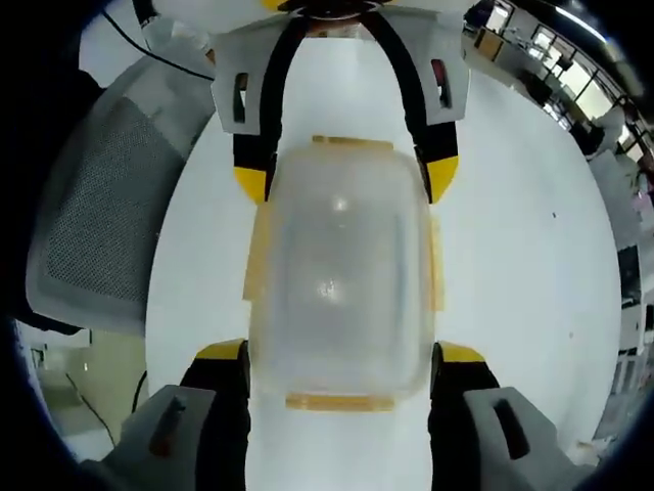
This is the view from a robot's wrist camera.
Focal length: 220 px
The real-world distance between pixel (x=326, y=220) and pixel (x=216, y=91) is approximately 0.116 m.
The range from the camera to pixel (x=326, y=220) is 0.160 m.
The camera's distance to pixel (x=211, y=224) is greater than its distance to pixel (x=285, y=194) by 0.037 m.
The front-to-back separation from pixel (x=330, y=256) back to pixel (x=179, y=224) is 0.047 m.
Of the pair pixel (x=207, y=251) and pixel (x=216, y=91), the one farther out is pixel (x=207, y=251).
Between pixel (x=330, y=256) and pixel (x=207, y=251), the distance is 0.132 m.
